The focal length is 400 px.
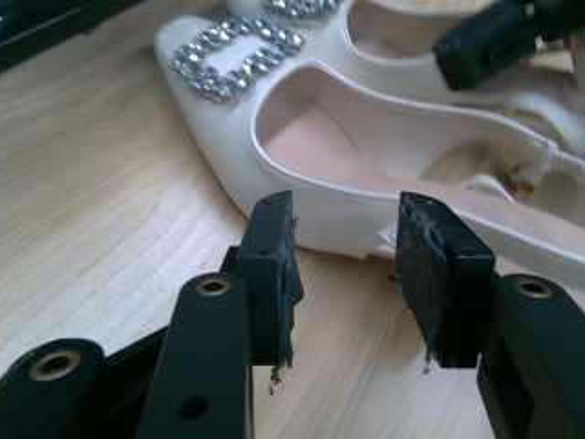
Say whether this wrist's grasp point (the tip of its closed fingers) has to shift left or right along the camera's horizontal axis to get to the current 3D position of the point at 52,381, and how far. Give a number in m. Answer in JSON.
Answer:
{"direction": "left", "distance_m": 0.047}

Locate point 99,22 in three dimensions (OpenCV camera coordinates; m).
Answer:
(-0.103, -0.106, 0.216)

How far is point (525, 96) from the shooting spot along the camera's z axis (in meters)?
0.170

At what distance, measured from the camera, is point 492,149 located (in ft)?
0.853

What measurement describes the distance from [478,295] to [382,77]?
14.7cm

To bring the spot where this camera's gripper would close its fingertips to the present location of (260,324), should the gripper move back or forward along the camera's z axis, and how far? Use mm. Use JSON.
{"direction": "back", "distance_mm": 34}

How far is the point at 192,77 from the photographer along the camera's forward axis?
171 millimetres

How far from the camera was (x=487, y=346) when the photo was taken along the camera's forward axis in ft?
0.246

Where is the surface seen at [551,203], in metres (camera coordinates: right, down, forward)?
(0.170, -0.010, 0.253)

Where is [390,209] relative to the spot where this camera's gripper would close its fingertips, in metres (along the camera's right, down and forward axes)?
(0.019, -0.005, 0.022)

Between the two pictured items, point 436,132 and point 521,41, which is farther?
point 436,132

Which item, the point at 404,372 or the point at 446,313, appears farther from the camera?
the point at 404,372

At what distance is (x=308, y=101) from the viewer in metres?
0.219

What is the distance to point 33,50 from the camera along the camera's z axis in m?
0.195

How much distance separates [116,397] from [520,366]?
65mm

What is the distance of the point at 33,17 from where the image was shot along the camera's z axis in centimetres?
19.2

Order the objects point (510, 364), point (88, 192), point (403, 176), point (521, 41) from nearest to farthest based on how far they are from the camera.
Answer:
point (510, 364) → point (521, 41) → point (88, 192) → point (403, 176)

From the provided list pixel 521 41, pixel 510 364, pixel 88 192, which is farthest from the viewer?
pixel 88 192

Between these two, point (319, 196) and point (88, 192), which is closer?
point (319, 196)

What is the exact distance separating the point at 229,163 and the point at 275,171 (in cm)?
2.4

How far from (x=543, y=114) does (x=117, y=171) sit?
191 mm

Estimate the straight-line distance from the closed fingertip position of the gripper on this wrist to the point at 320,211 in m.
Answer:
0.045

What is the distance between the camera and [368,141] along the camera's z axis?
20.6 centimetres

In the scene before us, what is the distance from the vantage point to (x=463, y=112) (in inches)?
6.29

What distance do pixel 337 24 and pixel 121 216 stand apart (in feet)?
0.459

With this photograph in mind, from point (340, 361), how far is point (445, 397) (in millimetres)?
52

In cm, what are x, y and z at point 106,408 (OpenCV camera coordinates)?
(-2.9, 2.9, 6.2)
